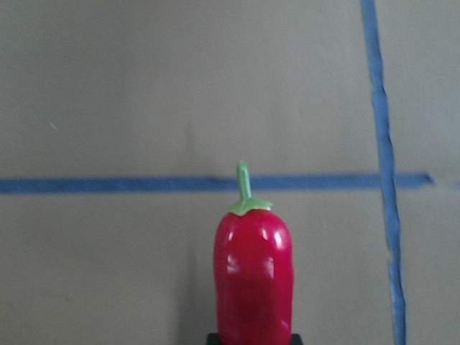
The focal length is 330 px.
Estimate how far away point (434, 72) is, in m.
0.219
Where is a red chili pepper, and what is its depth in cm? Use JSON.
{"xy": [253, 244], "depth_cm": 15.3}
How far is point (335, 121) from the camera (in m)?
0.215
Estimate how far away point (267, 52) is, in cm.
22.1
